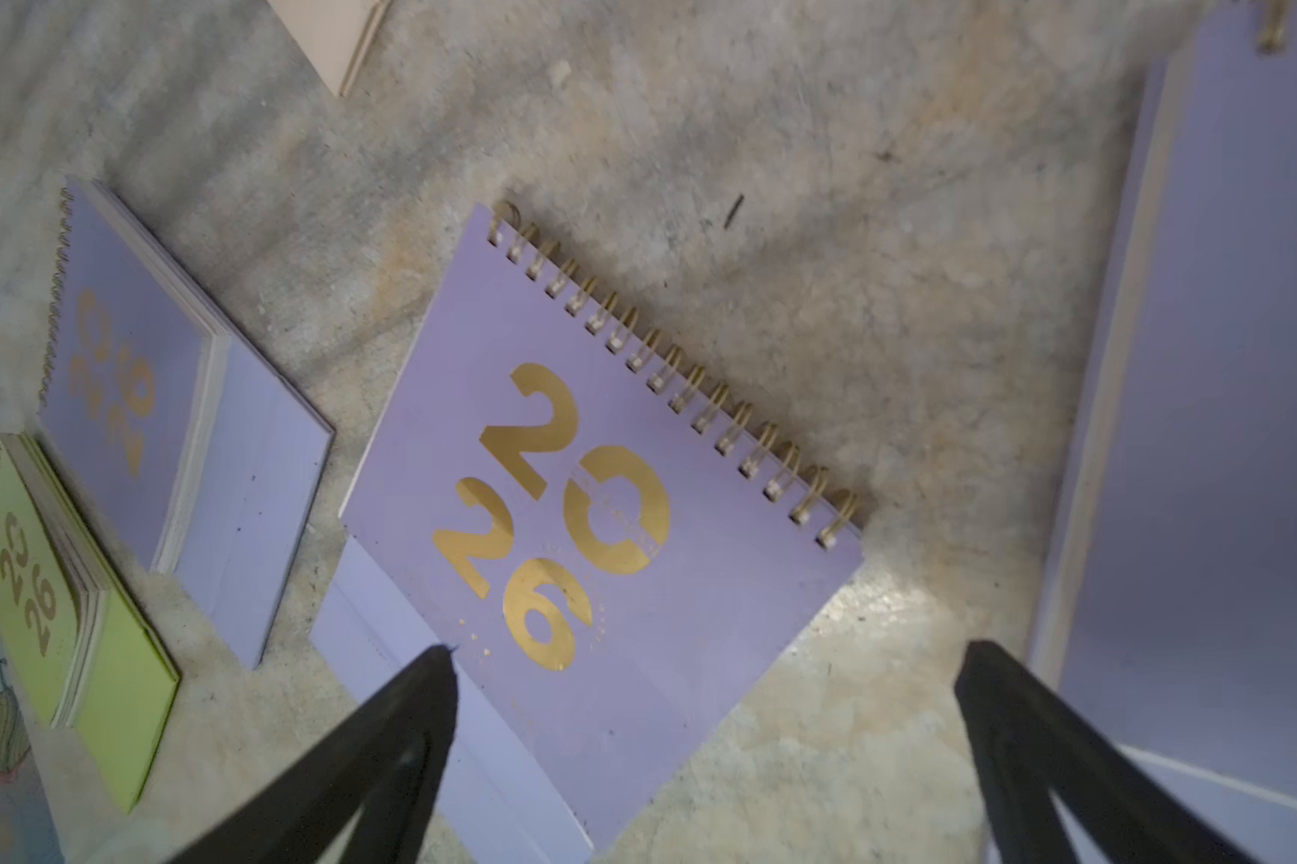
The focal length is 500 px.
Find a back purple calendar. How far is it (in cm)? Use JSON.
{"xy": [586, 550], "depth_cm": 15.9}
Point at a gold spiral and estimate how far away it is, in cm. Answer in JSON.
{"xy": [526, 232], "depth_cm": 16.5}
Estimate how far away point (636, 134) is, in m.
0.15
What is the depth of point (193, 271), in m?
0.25
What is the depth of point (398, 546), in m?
0.19
